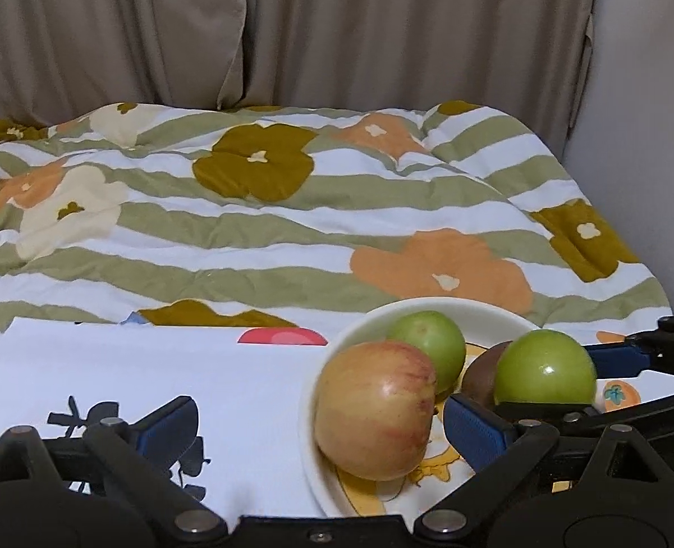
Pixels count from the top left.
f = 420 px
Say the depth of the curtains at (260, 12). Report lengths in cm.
It's about 93.3 centimeters away.
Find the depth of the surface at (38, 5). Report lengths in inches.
I'd estimate 33.1 inches.
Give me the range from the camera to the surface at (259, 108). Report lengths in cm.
110.1 centimeters.
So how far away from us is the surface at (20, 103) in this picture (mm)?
1032 millimeters, roughly.
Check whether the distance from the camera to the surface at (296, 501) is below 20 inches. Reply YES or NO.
YES
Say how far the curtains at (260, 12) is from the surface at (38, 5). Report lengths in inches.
Around 28.9 inches, point to point.
